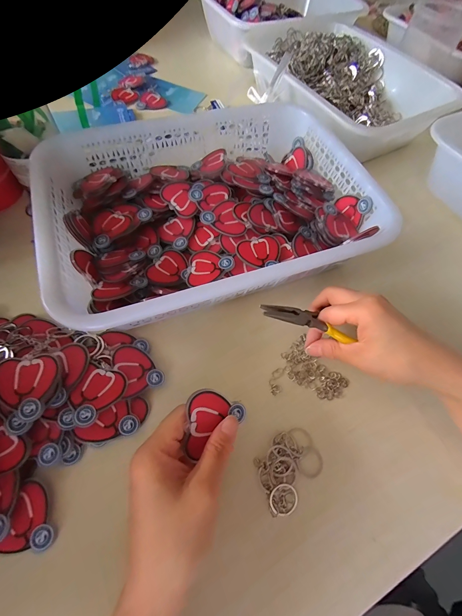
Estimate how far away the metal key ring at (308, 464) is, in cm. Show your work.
Edges: (311, 445), (311, 478)
True span ≈ 3.0 cm
Span in pixels = 478 − 445 = 33 px
Focal length ≈ 280 px
Distance = focal length × true span ÷ span in pixels = 280 × 3.0 ÷ 33 = 25.5 cm
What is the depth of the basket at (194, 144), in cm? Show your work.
Edges: (36, 266), (400, 212)
True span ≈ 44.5 cm
Span in pixels = √((400 − 36)² + (266 − 212)²) = 368 px
Distance = focal length × true span ÷ span in pixels = 280 × 44.5 ÷ 368 = 33.9 cm
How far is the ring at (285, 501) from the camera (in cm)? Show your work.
Edges: (283, 483), (283, 516)
True span ≈ 2.9 cm
Span in pixels = 516 − 483 = 33 px
Distance = focal length × true span ÷ span in pixels = 280 × 2.9 ÷ 33 = 24.6 cm
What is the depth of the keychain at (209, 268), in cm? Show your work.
Edges: (185, 275), (234, 260)
True span ≈ 5.8 cm
Span in pixels = √((234 − 185)² + (275 − 260)²) = 51 px
Distance = focal length × true span ÷ span in pixels = 280 × 5.8 ÷ 51 = 31.8 cm
